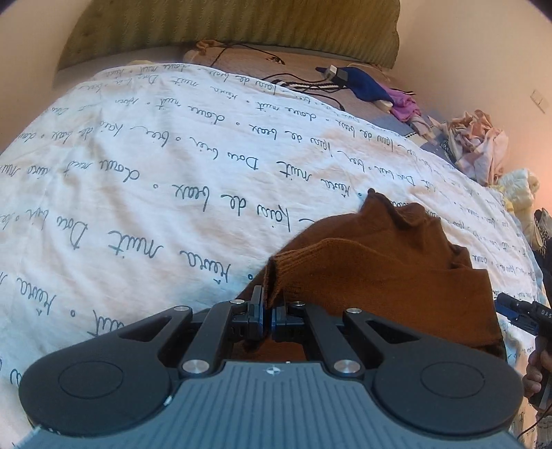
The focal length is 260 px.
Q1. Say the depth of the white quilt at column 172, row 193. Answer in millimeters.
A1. 211 mm

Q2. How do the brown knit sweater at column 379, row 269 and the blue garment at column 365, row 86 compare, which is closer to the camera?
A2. The brown knit sweater

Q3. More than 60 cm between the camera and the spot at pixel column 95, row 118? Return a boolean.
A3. False

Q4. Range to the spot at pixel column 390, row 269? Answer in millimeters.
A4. 230 mm

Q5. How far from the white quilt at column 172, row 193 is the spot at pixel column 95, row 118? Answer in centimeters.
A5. 16.3 cm

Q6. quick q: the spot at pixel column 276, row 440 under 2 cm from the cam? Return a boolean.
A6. False

